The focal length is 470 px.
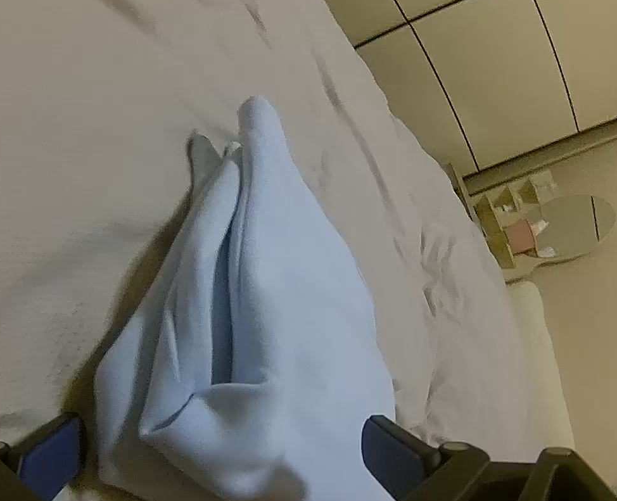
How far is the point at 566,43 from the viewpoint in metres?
2.00

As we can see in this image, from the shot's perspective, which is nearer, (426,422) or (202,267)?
(202,267)

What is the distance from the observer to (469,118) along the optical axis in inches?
91.06

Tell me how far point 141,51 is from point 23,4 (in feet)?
0.29

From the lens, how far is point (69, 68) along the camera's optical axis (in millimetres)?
187

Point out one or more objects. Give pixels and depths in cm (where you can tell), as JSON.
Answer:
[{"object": "round mirror", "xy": [570, 225]}, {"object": "light blue garment", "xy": [253, 308], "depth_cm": 16.9}]

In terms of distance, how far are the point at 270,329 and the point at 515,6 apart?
239.6 centimetres

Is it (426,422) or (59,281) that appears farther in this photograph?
(426,422)

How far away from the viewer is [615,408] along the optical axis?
1292 millimetres

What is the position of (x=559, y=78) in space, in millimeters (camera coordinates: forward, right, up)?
(2118, 1356, 932)

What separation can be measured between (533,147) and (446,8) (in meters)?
0.91

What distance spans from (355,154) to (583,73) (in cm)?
219.4

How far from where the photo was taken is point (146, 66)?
0.820 feet

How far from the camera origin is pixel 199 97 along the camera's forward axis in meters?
0.30

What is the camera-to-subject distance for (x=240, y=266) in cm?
18.1

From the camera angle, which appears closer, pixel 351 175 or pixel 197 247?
pixel 197 247

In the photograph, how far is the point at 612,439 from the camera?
1219 millimetres

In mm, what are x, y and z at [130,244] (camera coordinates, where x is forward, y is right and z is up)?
(183, -73, 3)
